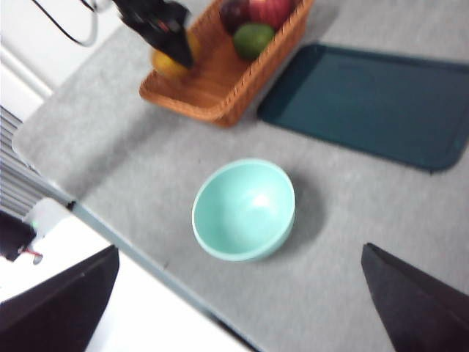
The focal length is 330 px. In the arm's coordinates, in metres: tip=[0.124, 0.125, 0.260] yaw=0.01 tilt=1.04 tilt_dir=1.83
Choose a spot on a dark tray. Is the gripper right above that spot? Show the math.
Dark tray: pixel (366, 103)
Going straight down, the gripper lands at: (342, 350)
Gap right in the picture ≈ 0.083 m
Gap up in the picture ≈ 0.282 m
Picture right, in the arm's axes = (cos(yaw), sin(yaw)) = (cos(0.01), sin(0.01)) = (1.000, 0.010)
Picture up, in the arm's axes = (-sin(yaw), cos(yaw)) = (-0.010, 1.000)
Move = gap right * picture right + gap up * picture up = 0.083 * (1.000, 0.010) + 0.282 * (-0.010, 1.000) = (0.080, 0.283) m
Target = tip + move = (0.124, 0.125) + (0.080, 0.283) = (0.204, 0.408) m
Length of the move = sqrt(0.080^2 + 0.283^2) = 0.294 m
Lined up (within 0.02 m)? 0.294 >= 0.02, so no
